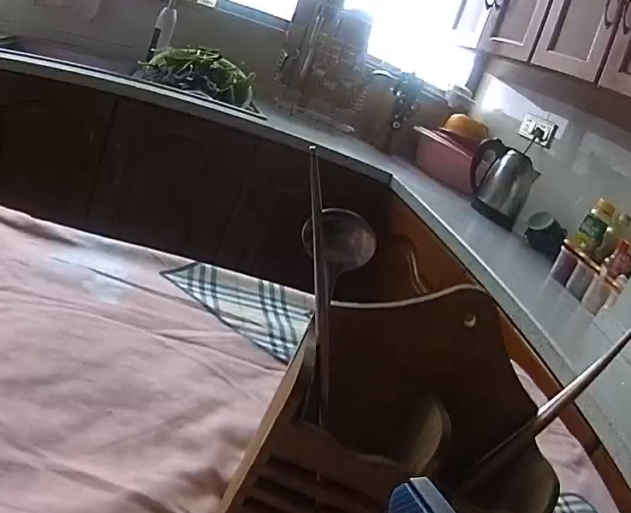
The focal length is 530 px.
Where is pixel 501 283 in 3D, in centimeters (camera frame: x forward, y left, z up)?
(88.8, -32.8, -3.8)

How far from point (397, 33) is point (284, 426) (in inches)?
79.85

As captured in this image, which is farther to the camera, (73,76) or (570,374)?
(73,76)

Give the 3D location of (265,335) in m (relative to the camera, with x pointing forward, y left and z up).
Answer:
(0.488, 0.046, -0.073)

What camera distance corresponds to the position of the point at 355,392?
0.27 meters

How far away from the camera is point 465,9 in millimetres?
1738

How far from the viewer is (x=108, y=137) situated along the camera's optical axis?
1192mm

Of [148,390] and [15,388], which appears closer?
[15,388]

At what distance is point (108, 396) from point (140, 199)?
3.369 ft

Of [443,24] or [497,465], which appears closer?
[497,465]

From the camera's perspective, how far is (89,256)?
0.48 meters

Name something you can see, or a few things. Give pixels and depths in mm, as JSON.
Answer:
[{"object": "ladle-like spoon", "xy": [344, 241], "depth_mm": 242}, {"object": "slatted wooden utensil holder", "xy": [324, 510], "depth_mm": 229}, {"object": "pink cloth-covered table", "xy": [68, 373], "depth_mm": 329}, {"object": "kettle", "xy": [504, 181], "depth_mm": 1496}]

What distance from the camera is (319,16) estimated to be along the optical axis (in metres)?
1.53

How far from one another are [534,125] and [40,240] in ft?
5.56

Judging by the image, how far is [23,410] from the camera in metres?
0.28

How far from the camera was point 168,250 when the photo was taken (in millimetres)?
1360

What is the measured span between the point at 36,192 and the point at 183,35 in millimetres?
754

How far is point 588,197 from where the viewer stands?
1.41 m
